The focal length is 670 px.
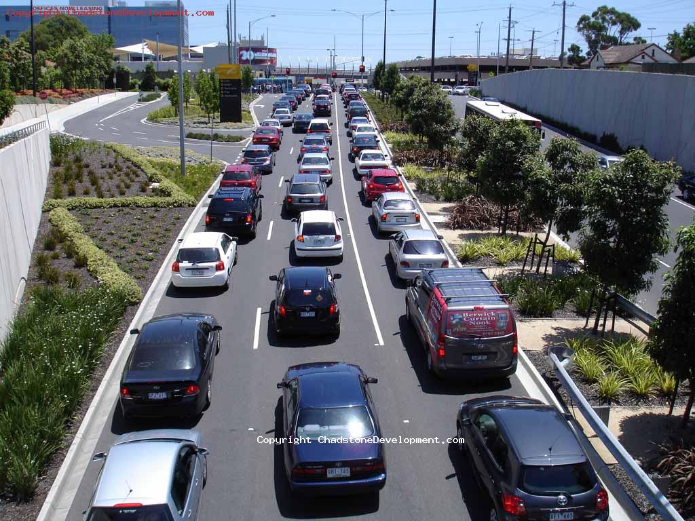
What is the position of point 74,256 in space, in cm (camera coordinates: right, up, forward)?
(-832, 13, 2027)

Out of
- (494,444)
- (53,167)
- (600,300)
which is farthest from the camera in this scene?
(53,167)

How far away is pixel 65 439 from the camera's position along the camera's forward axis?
10820mm

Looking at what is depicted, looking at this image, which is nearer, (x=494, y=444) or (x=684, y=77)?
(x=494, y=444)

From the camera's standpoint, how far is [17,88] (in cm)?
6531

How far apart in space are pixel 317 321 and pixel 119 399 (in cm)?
445

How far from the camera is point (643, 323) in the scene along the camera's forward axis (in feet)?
54.1

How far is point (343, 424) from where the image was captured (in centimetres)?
950

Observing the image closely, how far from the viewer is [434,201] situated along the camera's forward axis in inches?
1175

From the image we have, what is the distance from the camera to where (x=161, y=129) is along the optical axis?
175 feet

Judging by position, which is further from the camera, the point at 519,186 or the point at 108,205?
the point at 108,205

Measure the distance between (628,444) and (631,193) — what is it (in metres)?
5.50

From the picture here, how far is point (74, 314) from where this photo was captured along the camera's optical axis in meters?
14.6

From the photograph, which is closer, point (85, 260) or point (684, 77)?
point (85, 260)

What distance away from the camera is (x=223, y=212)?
22375 mm

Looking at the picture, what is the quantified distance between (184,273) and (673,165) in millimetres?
12265

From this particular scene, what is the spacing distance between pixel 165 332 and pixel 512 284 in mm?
9892

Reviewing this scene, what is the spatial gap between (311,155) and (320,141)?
5344mm

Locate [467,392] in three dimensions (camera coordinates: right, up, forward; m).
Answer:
(2.31, -2.53, 12.77)

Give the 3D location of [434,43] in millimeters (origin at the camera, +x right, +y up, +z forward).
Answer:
(5825, 14641, 44781)

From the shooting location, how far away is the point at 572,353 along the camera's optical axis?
1342cm

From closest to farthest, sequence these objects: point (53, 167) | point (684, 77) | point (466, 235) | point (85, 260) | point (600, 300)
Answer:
point (600, 300) < point (85, 260) < point (466, 235) < point (53, 167) < point (684, 77)

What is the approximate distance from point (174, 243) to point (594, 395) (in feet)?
49.0
